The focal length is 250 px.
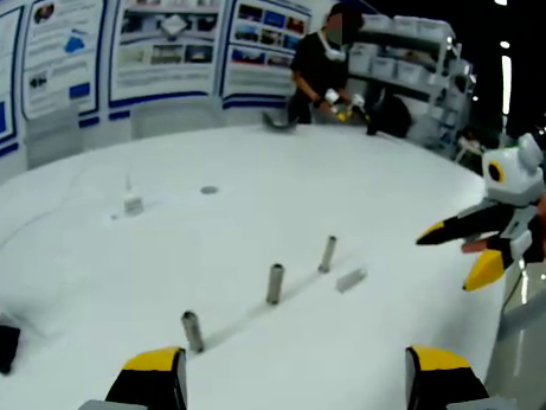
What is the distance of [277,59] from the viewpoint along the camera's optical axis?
7.582 feet

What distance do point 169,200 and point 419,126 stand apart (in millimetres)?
2402

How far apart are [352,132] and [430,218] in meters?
1.050

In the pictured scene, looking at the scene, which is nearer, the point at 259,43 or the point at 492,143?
the point at 259,43

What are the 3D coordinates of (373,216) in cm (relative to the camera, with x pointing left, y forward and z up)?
(-21.7, 51.2, -2.1)

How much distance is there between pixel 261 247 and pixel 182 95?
200.1 cm

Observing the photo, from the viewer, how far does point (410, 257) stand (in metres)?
0.394

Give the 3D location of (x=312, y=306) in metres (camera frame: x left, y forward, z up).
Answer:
(-0.047, 0.287, -0.123)

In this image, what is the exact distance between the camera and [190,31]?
1648mm

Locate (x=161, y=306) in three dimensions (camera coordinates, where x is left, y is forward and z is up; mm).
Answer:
(135, 260, -116)

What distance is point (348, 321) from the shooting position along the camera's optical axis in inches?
10.56

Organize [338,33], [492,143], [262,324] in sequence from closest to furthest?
[262,324]
[338,33]
[492,143]

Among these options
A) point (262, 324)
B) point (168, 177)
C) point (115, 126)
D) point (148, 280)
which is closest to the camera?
point (262, 324)

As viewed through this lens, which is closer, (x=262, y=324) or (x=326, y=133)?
(x=262, y=324)

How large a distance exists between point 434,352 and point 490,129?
667.6 centimetres

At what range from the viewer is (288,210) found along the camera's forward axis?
1.610ft

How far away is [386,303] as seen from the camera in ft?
0.968

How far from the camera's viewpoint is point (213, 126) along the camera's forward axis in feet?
3.651

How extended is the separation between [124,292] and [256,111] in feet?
8.083

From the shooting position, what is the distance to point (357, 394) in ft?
0.605

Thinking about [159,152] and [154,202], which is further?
[159,152]

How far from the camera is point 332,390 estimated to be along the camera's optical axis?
189mm

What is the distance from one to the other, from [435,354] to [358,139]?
132.6cm
